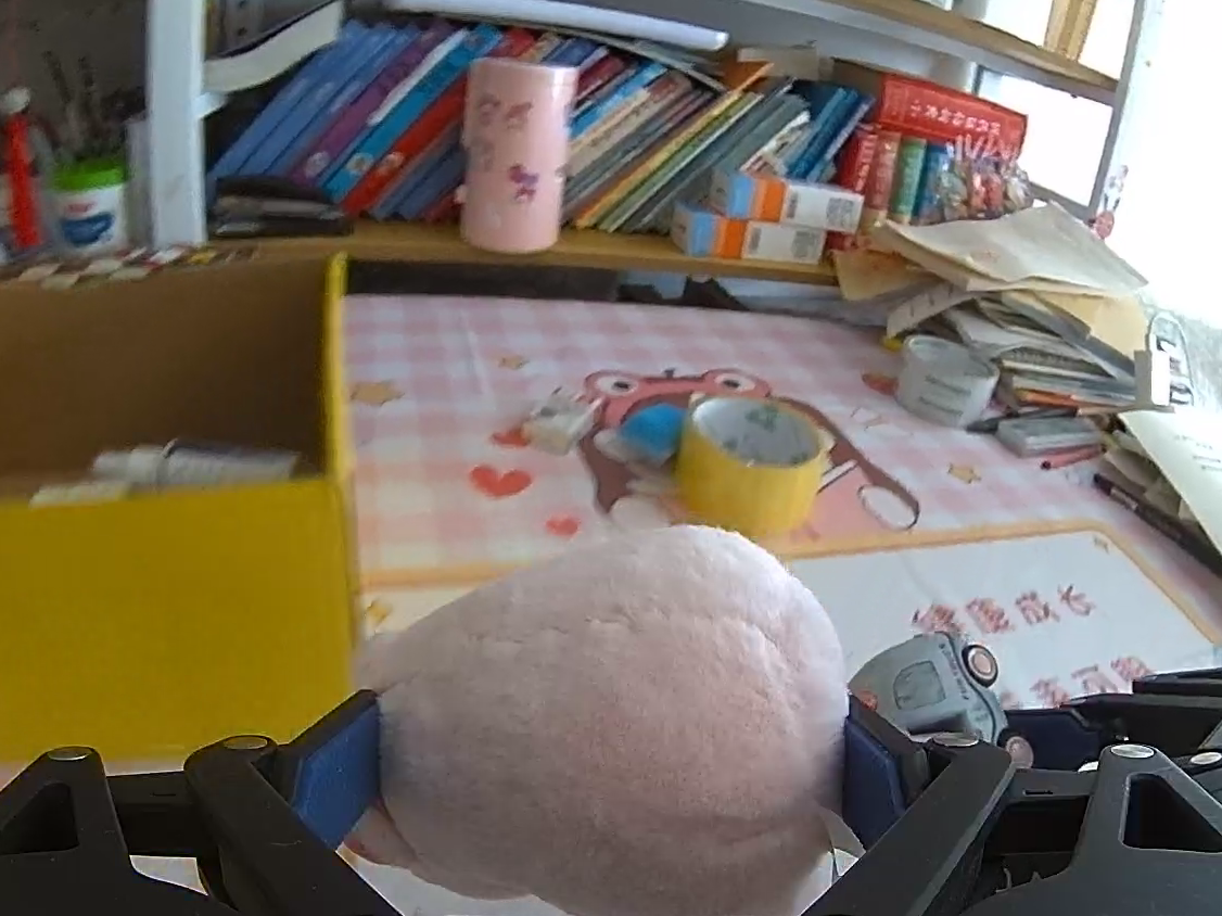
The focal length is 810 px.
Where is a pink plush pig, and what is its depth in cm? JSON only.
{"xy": [611, 712], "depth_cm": 11.4}
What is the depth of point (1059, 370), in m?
0.626
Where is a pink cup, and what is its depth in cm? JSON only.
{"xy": [517, 153], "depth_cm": 61.1}
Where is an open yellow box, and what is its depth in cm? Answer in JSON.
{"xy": [58, 613], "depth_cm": 20.3}
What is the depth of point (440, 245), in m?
0.661
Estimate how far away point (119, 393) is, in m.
0.368
